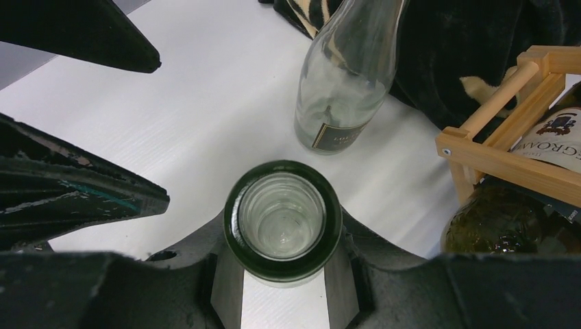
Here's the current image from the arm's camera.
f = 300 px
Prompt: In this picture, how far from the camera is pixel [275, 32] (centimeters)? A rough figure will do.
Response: About 43 cm.

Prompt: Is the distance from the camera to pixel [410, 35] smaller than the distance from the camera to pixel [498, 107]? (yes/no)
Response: No.

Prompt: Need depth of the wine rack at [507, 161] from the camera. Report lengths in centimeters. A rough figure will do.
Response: About 19 cm.

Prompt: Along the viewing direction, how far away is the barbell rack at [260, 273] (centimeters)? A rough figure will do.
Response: No barbell rack in view.

